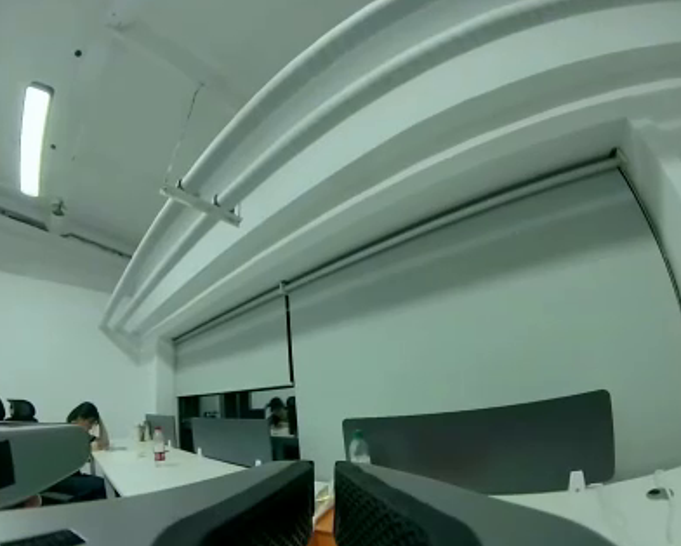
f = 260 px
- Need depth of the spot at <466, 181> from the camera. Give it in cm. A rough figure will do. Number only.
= 99
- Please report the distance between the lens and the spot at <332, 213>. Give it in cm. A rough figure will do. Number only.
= 128
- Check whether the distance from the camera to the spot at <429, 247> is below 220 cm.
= Yes
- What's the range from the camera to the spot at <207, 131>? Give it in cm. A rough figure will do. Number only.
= 208
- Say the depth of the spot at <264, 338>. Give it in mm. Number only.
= 1634
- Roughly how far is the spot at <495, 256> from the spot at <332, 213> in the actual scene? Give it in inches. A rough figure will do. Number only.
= 29
